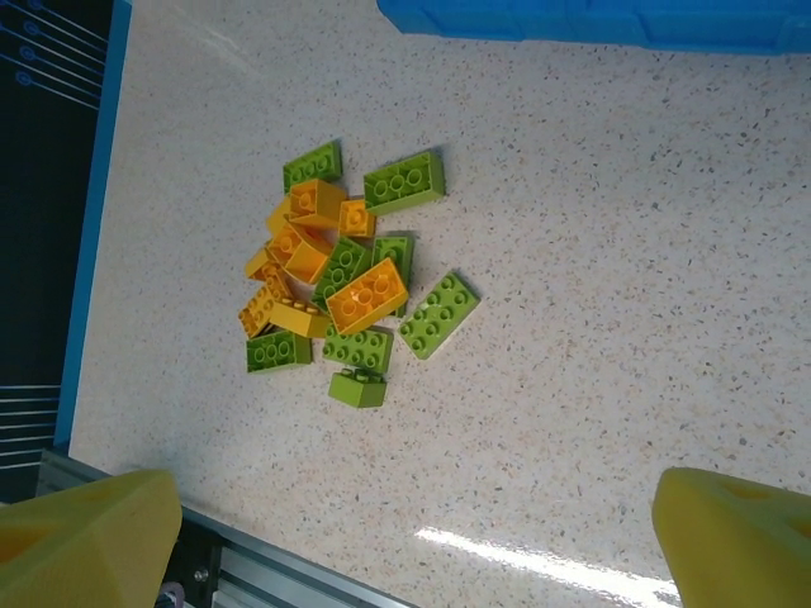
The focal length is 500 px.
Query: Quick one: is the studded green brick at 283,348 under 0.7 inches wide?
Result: No
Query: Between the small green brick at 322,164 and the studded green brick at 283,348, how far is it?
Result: 6.8 inches
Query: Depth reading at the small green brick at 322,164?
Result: 17.9 inches
